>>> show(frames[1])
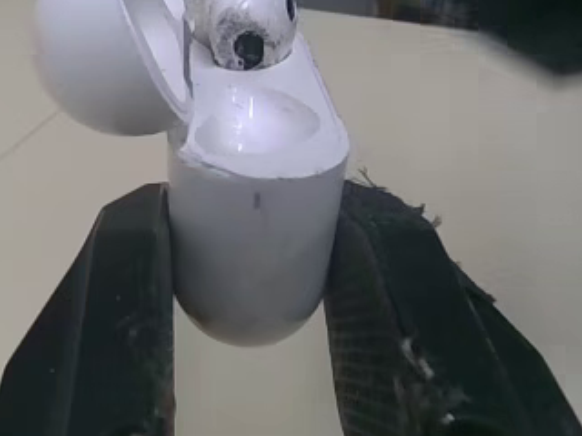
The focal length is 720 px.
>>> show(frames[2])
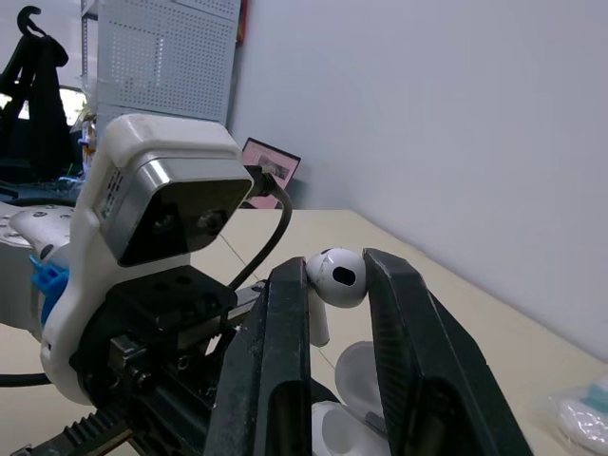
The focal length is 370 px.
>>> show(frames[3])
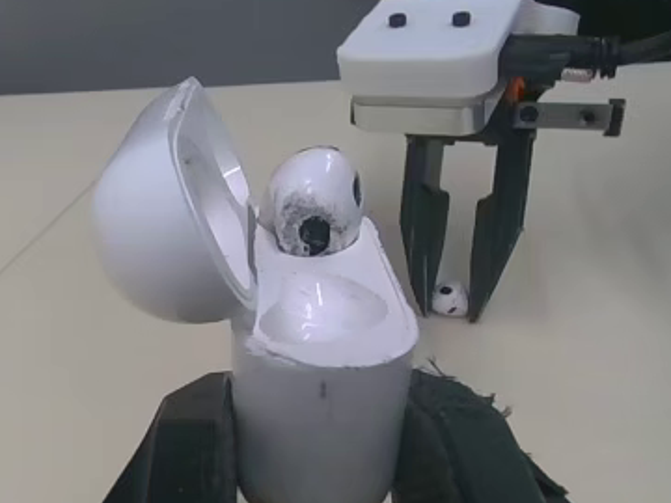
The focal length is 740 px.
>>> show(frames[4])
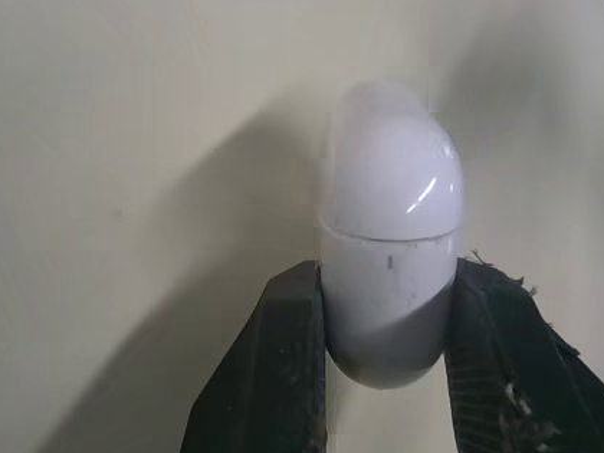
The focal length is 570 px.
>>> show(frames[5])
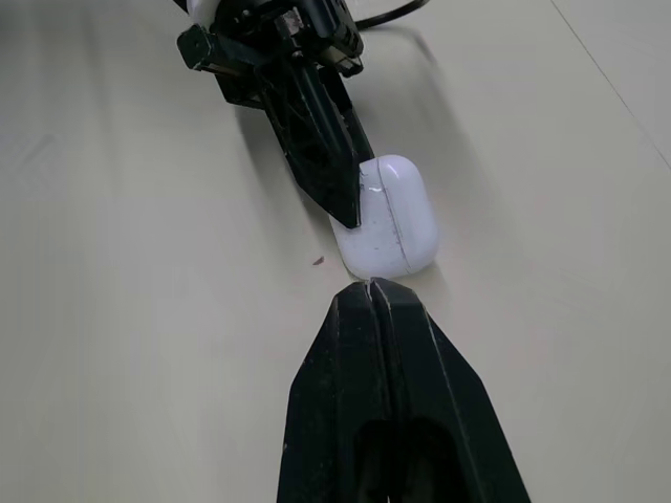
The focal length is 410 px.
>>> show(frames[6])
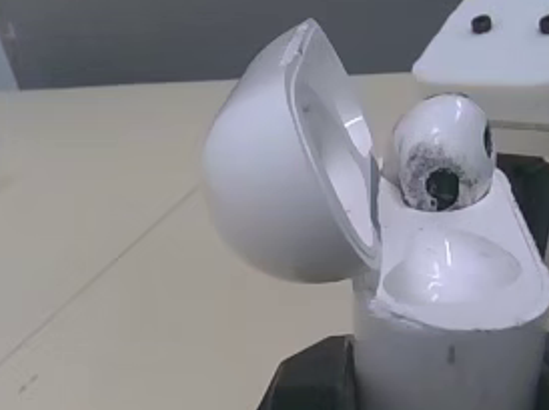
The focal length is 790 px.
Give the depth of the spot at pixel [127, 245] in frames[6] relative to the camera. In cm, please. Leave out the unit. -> 41.0
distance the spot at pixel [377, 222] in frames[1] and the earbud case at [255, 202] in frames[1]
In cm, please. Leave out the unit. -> 1.4
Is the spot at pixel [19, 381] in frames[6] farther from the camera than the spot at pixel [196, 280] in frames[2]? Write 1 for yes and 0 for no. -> 1
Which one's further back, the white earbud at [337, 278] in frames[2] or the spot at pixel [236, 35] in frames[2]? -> spot at pixel [236, 35] in frames[2]
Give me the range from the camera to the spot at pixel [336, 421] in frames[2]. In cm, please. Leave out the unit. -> 9.6
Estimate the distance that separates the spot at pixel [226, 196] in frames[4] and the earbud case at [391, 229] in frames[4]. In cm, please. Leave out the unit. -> 4.7
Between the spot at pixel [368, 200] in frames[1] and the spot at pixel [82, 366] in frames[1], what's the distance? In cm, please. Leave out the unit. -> 3.8
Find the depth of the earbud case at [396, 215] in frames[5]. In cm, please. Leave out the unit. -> 17.5
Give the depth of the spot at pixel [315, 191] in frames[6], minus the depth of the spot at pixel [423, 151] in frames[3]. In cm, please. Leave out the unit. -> -21.7
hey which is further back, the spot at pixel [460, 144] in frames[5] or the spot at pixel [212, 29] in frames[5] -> spot at pixel [460, 144] in frames[5]
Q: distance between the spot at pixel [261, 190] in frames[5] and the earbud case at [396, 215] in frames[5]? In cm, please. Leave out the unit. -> 7.1
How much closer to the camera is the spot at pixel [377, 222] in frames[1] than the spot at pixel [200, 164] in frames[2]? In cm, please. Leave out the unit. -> 3.6
